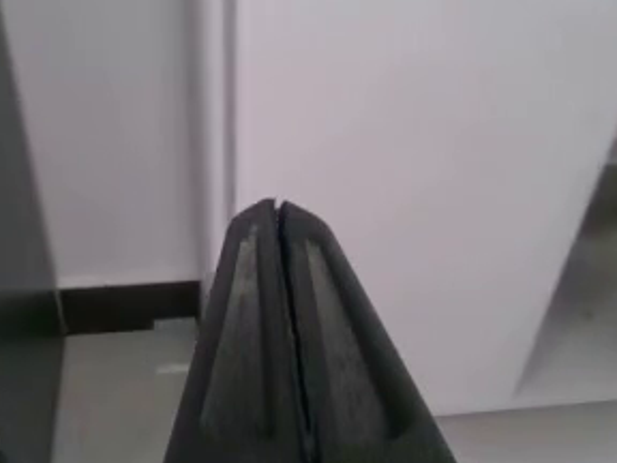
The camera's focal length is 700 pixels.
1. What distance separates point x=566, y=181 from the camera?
0.494 m
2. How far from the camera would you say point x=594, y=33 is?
0.429 m
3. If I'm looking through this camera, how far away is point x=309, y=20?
0.386 m
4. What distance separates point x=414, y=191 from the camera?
0.472 m
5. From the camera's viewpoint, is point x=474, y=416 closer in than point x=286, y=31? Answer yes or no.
no
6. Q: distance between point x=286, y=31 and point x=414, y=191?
0.144 m
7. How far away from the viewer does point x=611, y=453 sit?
0.740 m
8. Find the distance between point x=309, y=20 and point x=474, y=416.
0.503 m
